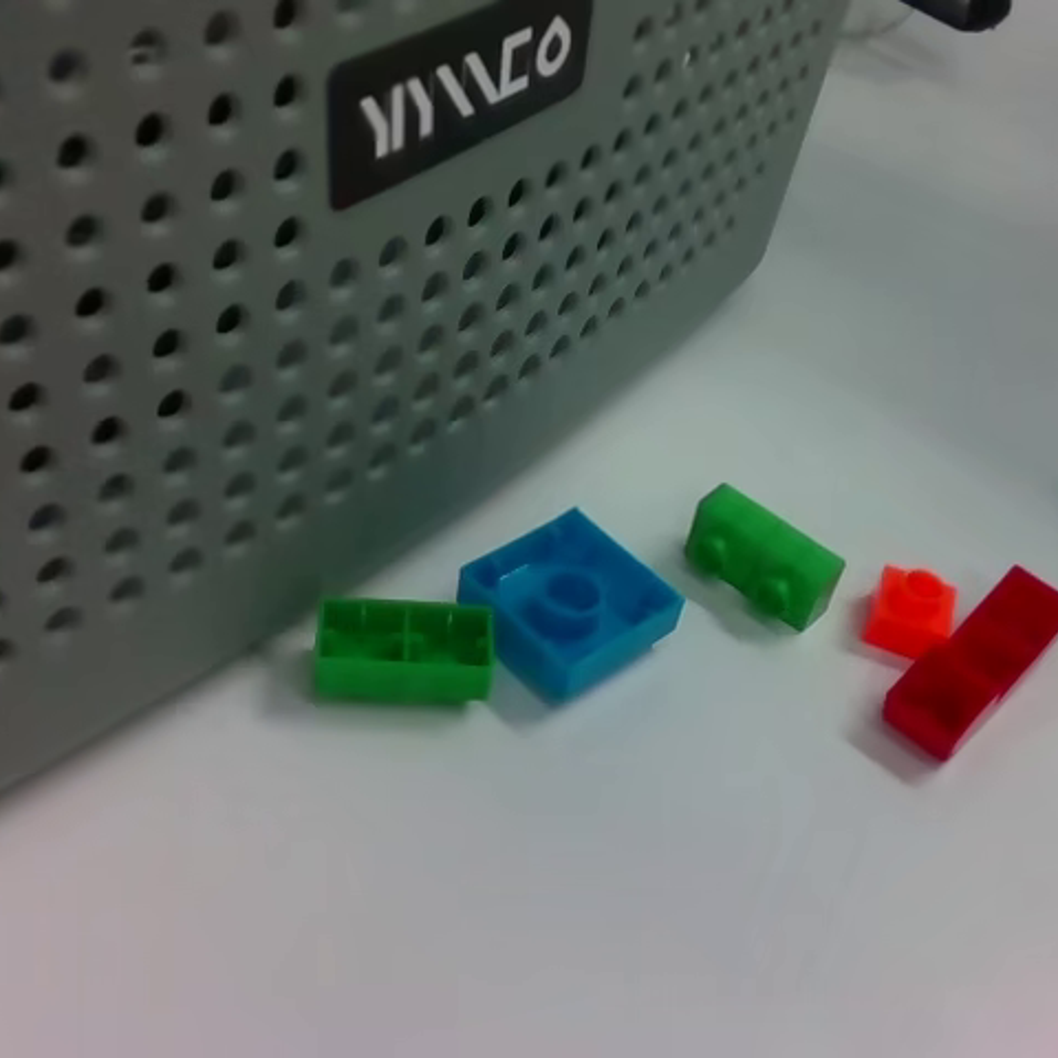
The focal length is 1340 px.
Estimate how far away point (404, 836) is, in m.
0.23
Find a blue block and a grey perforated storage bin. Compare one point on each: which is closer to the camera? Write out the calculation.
Blue block: at (580, 607), depth ≈ 26.4 cm
Grey perforated storage bin: at (208, 364), depth ≈ 19.0 cm
Compare the depths: 19.0 < 26.4
Closer to the camera: grey perforated storage bin
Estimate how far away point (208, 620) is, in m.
0.22
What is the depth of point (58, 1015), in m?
0.20
